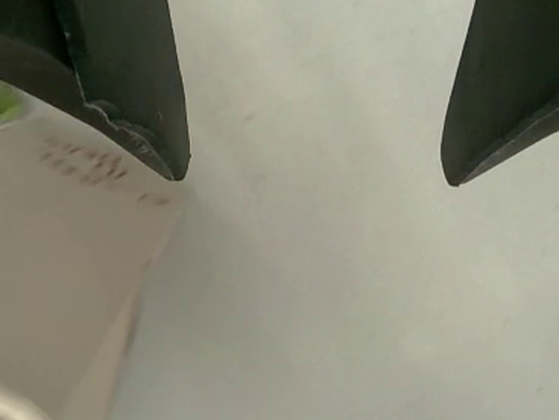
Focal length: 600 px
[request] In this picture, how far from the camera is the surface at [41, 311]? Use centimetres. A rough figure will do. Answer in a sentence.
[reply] That's 20 centimetres.
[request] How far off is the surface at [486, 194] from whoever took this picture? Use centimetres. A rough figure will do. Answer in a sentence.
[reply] The surface at [486, 194] sits about 40 centimetres away.
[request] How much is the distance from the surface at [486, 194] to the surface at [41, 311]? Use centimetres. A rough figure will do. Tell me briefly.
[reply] Approximately 30 centimetres.
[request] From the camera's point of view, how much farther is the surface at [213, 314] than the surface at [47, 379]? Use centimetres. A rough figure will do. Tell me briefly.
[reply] Around 26 centimetres deeper.
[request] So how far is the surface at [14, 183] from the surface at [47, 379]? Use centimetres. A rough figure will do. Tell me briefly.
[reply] 14 centimetres or so.
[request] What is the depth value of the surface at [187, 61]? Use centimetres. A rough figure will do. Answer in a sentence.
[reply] The surface at [187, 61] sits about 38 centimetres away.
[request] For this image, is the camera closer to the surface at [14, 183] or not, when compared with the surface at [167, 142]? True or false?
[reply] false
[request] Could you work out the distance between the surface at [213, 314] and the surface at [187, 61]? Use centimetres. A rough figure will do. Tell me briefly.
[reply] Roughly 18 centimetres in a straight line.
